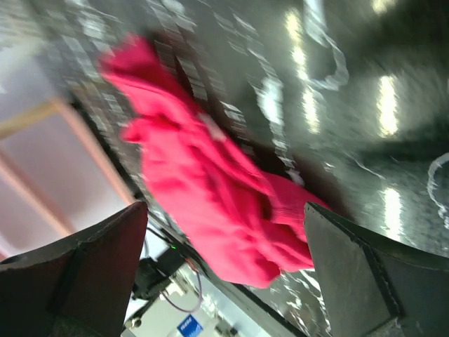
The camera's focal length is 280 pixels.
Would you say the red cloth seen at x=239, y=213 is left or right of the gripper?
Right
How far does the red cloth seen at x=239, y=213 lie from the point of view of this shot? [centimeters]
About 20.9 cm
